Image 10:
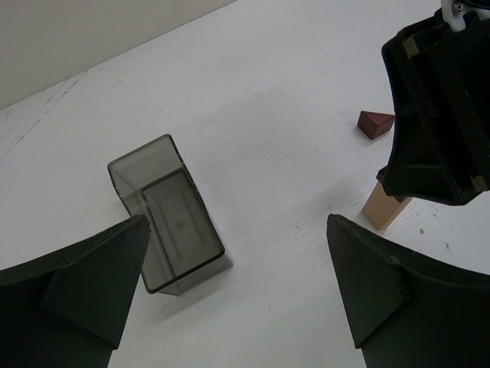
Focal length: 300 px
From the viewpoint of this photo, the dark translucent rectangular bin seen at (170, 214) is 369 mm away.
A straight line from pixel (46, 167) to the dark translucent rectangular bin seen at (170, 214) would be 217 mm long.
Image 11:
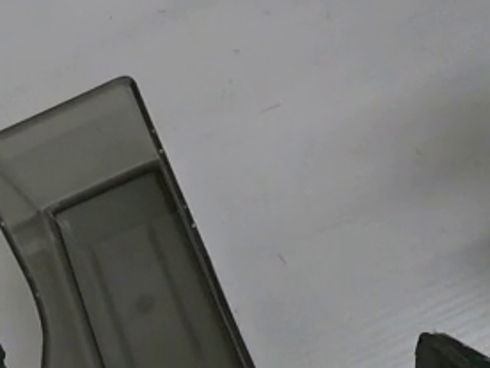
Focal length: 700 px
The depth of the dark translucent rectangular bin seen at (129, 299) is 337 mm.
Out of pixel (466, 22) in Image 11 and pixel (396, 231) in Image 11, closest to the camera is pixel (396, 231) in Image 11.
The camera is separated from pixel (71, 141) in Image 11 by 335 mm.
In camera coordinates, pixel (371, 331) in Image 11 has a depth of 312 mm.
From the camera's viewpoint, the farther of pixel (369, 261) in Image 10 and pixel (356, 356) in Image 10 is pixel (356, 356) in Image 10.
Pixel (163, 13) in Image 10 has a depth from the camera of 491 mm.
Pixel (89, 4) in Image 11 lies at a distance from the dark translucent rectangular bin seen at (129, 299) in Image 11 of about 196 mm.
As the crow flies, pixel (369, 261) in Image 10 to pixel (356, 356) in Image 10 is 231 mm.
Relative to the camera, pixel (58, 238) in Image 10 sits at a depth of 378 mm.
